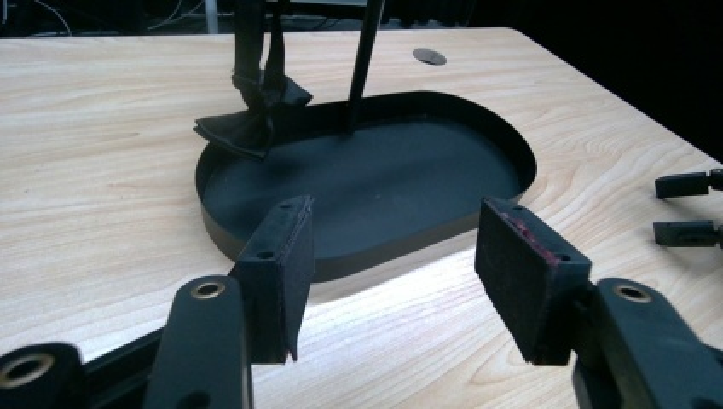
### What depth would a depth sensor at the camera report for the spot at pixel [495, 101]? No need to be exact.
47cm

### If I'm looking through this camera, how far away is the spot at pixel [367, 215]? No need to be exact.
29cm

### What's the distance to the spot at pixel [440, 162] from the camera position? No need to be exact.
36cm

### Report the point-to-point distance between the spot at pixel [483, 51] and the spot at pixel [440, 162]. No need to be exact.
31cm

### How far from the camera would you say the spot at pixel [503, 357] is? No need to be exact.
24cm

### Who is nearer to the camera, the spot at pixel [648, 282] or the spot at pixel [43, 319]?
the spot at pixel [43, 319]

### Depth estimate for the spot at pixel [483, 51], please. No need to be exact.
57cm

